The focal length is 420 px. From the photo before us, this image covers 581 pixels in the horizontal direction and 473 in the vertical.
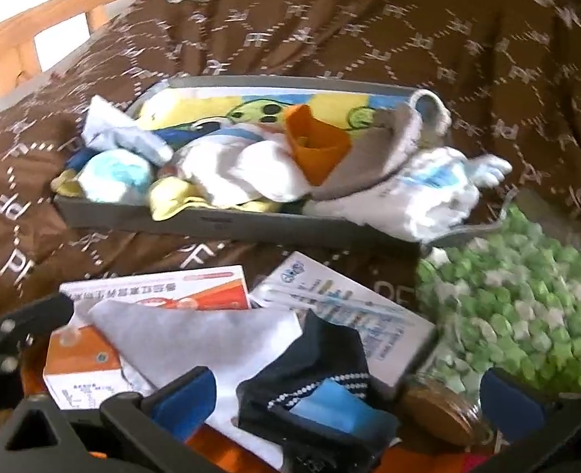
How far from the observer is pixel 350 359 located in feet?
0.73

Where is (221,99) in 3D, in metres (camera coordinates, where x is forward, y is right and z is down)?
(0.515, -0.092, -0.177)

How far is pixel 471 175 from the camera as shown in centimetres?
28.8

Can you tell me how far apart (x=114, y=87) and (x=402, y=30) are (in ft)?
1.34

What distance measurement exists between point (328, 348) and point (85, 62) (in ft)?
1.95

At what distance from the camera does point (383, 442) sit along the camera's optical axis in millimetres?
182

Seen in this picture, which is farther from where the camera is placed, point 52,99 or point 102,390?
point 52,99

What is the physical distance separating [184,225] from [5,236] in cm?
17.5

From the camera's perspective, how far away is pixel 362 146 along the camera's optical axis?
0.36 m

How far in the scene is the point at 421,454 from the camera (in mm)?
200

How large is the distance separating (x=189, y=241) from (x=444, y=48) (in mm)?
443

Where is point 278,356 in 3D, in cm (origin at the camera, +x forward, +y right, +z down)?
(22.0, -0.7, 6.5)

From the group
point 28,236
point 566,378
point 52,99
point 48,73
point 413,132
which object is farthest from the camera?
point 48,73

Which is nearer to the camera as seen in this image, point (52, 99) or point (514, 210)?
point (514, 210)

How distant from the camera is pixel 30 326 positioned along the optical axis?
16.1 centimetres

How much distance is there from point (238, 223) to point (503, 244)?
19.2 cm

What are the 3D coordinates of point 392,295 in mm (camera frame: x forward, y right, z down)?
(282, 71, 41)

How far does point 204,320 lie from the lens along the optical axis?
22.6 cm

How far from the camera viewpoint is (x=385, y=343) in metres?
0.23

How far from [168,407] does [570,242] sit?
0.26 m

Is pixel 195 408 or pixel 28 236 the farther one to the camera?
pixel 28 236

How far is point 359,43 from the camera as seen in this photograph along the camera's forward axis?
54.3 centimetres

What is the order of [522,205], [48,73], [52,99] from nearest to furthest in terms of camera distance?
[522,205] < [52,99] < [48,73]
